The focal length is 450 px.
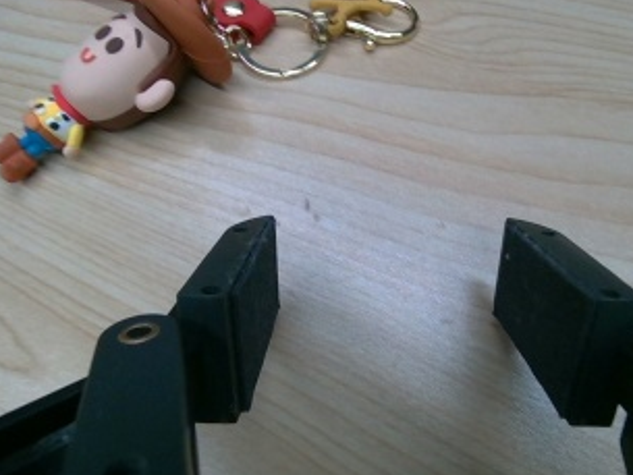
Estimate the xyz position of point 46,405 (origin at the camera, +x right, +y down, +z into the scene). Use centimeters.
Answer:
(-3.7, 2.3, 6.5)

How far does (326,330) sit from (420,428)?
0.099 feet

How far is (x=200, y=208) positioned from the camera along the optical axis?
12.6 cm

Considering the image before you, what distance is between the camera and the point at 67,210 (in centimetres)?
12.9

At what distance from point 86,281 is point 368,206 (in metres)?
0.07

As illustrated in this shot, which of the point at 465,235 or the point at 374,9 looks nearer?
the point at 465,235

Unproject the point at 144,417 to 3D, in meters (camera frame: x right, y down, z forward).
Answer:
(-0.019, 0.020, 0.052)

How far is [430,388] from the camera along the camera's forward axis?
0.10 m

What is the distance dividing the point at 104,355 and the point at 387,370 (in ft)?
0.20

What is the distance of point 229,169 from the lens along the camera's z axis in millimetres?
132

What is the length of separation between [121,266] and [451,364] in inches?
3.39

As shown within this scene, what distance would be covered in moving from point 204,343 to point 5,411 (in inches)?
2.62

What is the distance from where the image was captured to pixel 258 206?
0.12m

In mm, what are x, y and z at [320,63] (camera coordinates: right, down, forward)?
(2, -58, 150)

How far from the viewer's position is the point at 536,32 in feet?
0.49

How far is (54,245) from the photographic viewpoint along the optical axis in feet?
0.41

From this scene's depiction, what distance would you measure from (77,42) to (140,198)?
0.07 meters

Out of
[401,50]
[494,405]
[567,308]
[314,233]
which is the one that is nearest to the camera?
[567,308]

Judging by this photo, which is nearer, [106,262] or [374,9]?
[106,262]

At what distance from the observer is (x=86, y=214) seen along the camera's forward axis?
0.13 metres

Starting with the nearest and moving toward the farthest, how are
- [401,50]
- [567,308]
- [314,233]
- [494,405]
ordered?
[567,308] < [494,405] < [314,233] < [401,50]

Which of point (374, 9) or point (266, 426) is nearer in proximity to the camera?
point (266, 426)

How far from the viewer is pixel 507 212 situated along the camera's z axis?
0.12 m
